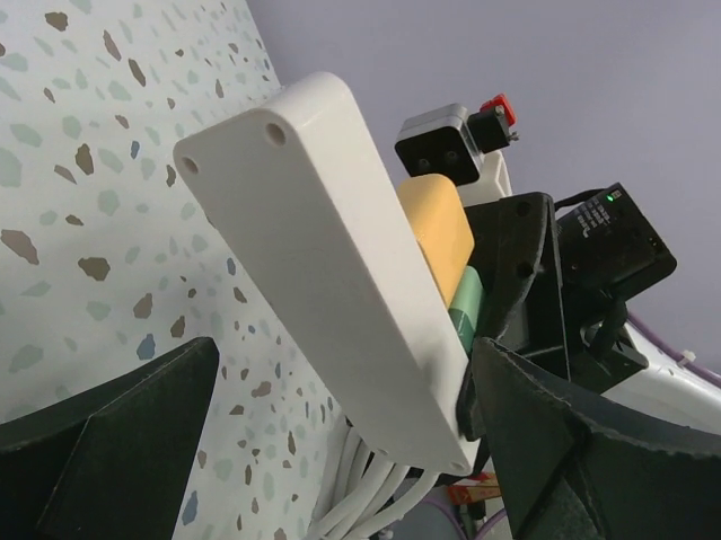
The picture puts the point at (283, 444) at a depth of 38 cm.
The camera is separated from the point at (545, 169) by 62 cm.
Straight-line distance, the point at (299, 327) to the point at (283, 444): 27 cm.
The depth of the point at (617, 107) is 57 cm.
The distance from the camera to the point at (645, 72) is 55 cm.
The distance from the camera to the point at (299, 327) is 15 cm.
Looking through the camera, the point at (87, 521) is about 8 cm away.
